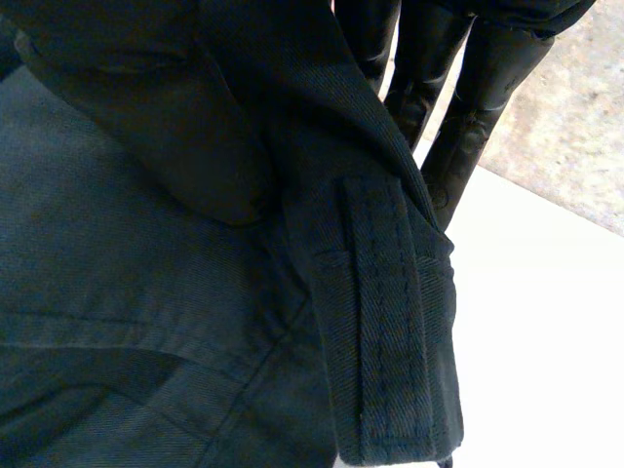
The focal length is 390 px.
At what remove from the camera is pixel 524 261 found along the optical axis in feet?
1.219

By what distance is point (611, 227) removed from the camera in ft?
1.786

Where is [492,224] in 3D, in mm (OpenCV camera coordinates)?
(206, -7, 428)

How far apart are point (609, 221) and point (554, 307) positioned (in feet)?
1.083

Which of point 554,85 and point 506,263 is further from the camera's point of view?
point 554,85

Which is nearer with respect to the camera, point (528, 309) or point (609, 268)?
point (528, 309)

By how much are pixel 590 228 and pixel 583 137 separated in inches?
5.06

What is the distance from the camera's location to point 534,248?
1.339ft

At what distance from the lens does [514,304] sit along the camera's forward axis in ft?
0.992

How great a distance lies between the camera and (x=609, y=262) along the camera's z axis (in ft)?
1.443

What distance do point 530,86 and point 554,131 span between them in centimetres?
7.4

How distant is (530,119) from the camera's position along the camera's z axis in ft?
1.874

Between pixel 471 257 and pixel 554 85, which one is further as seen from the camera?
pixel 554 85

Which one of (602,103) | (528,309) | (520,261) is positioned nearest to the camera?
(528,309)

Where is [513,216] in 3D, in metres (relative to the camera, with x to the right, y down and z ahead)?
(0.253, -0.017, 0.472)

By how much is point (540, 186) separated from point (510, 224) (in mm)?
197

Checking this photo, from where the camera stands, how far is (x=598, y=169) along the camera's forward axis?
53.6 cm

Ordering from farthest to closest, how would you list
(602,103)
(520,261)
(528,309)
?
(602,103), (520,261), (528,309)

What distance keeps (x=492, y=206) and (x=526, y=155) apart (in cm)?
17.4

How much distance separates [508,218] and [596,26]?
0.950 ft

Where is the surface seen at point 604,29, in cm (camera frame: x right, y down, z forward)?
(38.3, -26.1, 49.4)

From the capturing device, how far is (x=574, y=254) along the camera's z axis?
427mm

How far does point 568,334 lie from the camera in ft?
0.951
